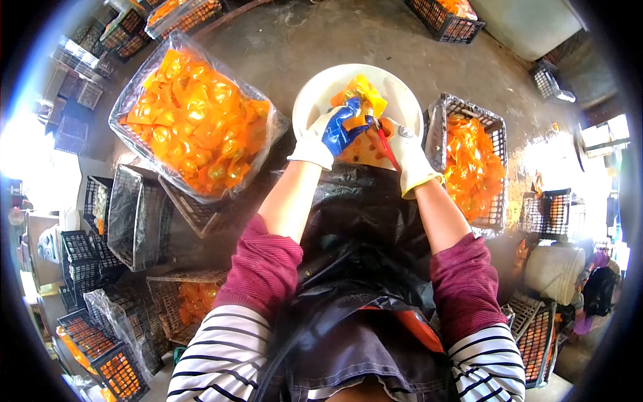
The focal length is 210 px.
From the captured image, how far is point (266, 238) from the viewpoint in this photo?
0.26 meters

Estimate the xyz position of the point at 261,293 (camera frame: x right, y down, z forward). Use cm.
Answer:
(-6.8, 11.0, 20.6)

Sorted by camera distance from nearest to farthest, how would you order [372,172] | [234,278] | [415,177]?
[234,278], [415,177], [372,172]

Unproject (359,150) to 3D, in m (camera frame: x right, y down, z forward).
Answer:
(0.140, -0.176, 0.780)

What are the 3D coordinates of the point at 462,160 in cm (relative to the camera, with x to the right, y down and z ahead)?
(46.1, -11.6, 56.1)

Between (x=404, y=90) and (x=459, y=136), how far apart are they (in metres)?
0.28

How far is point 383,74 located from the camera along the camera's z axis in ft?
1.49

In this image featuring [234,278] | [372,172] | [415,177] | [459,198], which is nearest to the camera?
[234,278]

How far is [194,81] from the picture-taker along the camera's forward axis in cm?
40.6

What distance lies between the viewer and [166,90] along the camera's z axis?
381mm

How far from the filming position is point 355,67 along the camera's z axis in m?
0.45

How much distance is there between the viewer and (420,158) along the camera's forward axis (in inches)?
12.95

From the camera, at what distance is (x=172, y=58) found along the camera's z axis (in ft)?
1.13

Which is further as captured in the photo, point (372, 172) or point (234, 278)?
point (372, 172)

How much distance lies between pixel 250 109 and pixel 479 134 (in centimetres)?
78.6

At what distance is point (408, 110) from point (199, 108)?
1.791ft

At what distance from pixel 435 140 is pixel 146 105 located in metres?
0.86

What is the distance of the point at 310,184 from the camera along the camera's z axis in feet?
1.09

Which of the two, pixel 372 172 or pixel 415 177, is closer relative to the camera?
pixel 415 177

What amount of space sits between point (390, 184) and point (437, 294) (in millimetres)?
228

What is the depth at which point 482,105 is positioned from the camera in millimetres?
749

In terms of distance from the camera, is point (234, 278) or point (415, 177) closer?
point (234, 278)

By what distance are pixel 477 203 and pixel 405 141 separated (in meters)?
0.50
